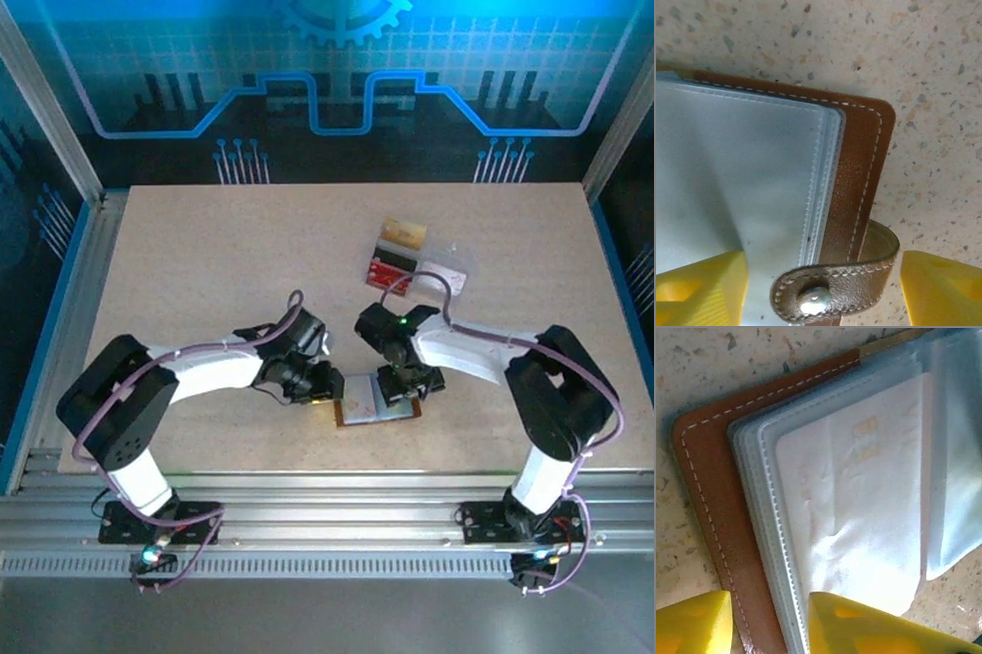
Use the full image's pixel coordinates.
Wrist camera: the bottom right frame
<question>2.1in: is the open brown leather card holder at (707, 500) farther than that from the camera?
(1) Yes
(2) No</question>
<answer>(1)</answer>
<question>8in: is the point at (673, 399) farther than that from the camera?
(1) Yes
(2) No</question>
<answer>(2)</answer>
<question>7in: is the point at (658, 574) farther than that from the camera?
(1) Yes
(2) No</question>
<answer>(2)</answer>
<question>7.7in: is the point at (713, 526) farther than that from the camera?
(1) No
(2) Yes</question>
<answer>(1)</answer>
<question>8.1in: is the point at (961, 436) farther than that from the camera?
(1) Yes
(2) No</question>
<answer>(2)</answer>
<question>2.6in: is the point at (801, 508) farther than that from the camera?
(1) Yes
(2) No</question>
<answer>(1)</answer>
